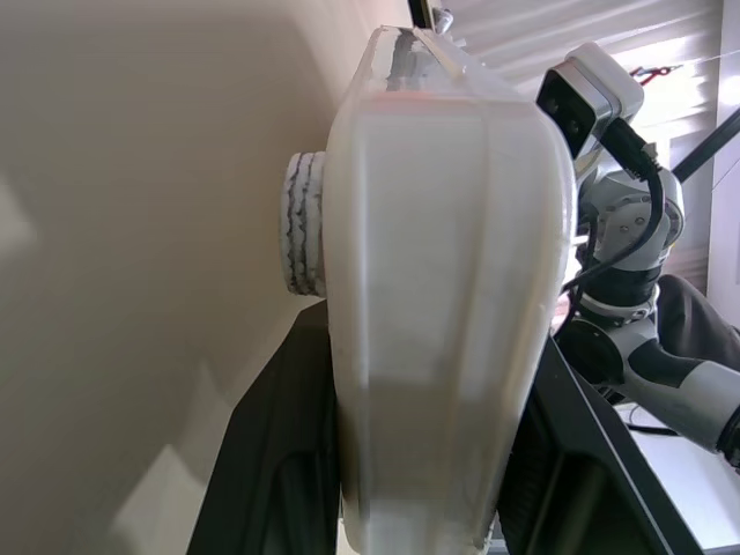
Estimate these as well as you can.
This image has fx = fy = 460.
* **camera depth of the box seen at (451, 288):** 57 millimetres
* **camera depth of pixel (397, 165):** 55 millimetres
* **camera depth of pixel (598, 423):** 60 millimetres
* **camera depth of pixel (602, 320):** 390 millimetres
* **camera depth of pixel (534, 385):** 65 millimetres
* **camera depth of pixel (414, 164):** 56 millimetres
